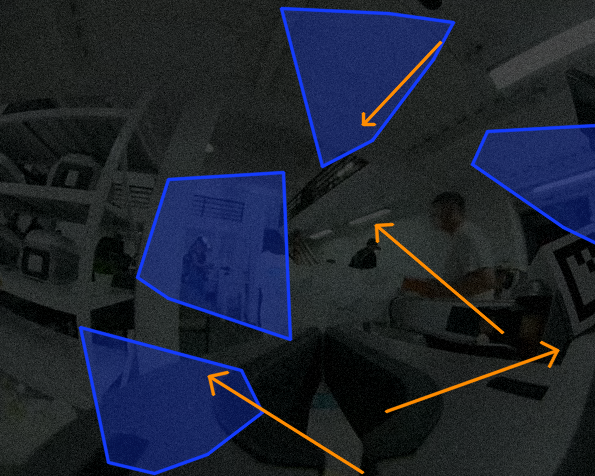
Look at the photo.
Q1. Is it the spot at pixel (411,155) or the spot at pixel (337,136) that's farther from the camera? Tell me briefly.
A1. The spot at pixel (411,155) sits farther back.

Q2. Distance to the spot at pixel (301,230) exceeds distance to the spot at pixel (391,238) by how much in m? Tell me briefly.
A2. Roughly 1.82 meters.

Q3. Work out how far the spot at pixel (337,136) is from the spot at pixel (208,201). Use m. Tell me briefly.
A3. ~5.78 meters

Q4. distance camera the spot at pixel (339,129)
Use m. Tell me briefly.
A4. 1.73 meters or so.

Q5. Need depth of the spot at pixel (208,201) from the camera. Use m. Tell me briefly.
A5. It's 6.26 meters away.

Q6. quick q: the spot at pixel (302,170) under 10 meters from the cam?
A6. yes

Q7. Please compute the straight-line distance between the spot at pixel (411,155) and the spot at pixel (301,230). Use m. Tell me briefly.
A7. Just about 3.76 meters.

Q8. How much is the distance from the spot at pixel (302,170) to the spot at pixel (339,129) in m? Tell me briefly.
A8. Around 5.41 meters, point to point.

